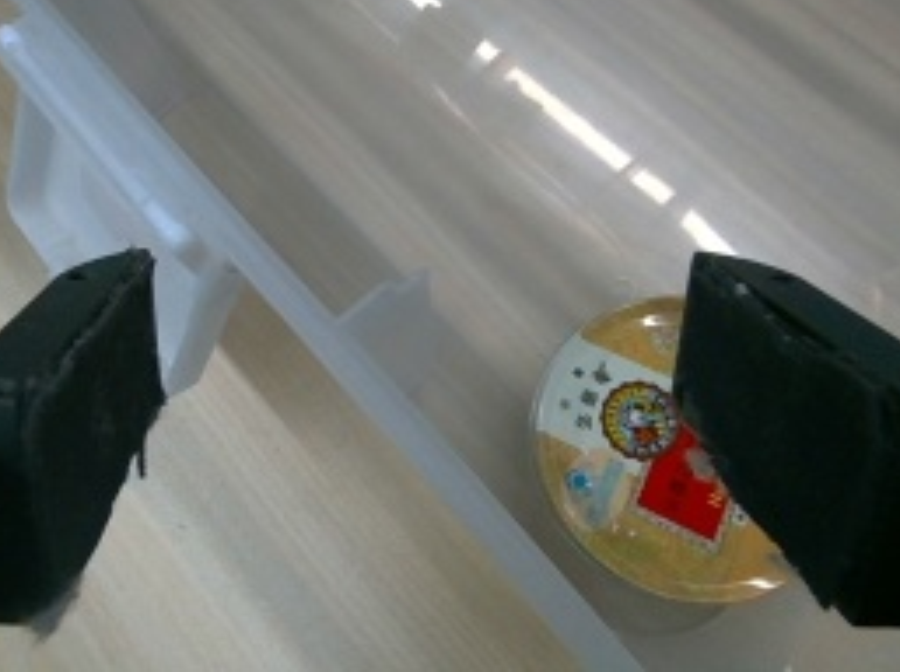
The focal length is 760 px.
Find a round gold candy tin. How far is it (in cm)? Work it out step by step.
Position in the image: (656, 523)
Edges: (586, 327), (693, 600)
Size in pixels = sqrt((693 - 586)^2 + (600 - 327)^2) = 293 px
Actual size ≈ 6.3 cm
Depth = focal length * actual size / size in pixels = 760 * 6.3 / 293 = 16.3 cm
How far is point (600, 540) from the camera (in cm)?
16.7
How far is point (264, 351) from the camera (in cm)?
22.3
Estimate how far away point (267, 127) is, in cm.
24.5
